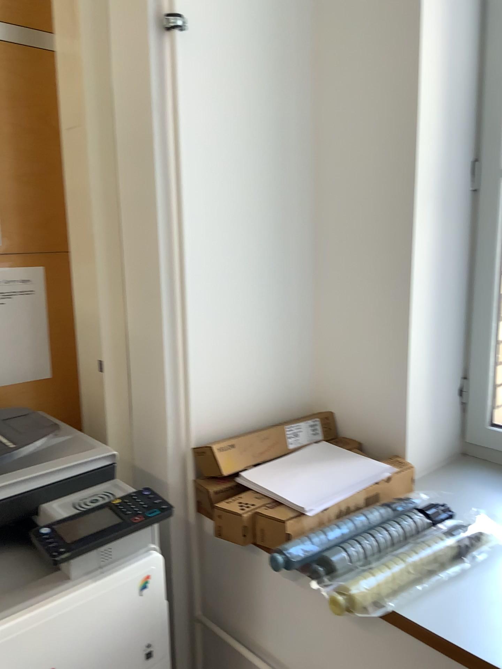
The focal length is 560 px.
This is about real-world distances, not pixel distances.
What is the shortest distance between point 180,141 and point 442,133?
659mm

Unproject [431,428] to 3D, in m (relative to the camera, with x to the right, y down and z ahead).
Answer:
(0.50, 0.28, 1.53)

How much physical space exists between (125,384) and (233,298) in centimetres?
34

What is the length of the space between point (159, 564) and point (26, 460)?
32 centimetres

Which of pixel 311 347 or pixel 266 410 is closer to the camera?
pixel 266 410

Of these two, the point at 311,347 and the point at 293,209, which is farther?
the point at 311,347

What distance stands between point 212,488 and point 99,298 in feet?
1.73

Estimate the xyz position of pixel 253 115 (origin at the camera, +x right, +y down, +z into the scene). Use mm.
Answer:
(9, -518, 1359)

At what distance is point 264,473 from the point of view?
130 cm

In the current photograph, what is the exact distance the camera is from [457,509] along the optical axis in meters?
1.29

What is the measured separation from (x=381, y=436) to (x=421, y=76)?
2.97 feet

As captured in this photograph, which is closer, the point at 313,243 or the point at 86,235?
the point at 86,235

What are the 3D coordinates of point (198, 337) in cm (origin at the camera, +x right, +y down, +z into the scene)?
(-12, 2, 133)

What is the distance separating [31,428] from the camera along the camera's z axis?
1.13 m

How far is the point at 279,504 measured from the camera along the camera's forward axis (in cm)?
117

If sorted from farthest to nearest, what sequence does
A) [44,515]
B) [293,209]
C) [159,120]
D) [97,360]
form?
[293,209] → [97,360] → [159,120] → [44,515]

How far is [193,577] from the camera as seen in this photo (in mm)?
1397

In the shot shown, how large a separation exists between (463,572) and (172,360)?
733mm

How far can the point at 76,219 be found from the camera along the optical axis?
4.41 feet

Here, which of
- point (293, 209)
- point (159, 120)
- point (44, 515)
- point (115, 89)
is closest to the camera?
point (44, 515)

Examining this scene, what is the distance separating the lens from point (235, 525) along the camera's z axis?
1.18 meters

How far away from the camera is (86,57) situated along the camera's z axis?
126 cm

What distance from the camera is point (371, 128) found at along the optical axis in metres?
1.40
